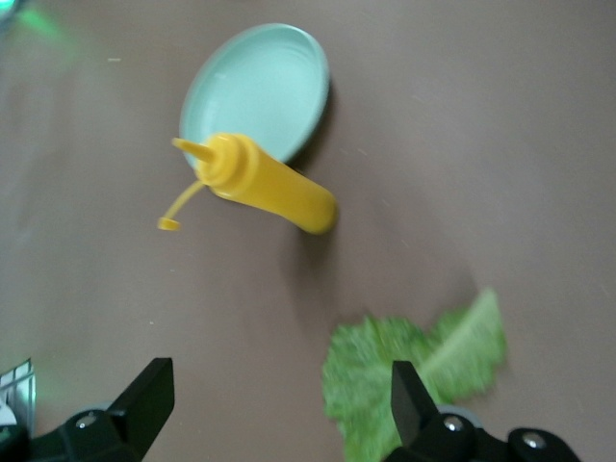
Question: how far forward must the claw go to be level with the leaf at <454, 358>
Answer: 9.5 cm

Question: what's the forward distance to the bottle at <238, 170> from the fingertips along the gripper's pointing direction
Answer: 9.5 cm

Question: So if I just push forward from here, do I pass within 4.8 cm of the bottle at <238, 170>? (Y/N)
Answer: N

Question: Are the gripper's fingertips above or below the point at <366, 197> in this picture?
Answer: below

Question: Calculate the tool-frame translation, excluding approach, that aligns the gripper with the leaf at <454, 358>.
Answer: 11.5 cm right and 4.1 cm down

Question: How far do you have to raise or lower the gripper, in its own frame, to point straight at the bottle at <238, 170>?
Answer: 9.0 cm up

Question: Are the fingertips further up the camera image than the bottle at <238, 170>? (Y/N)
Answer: N

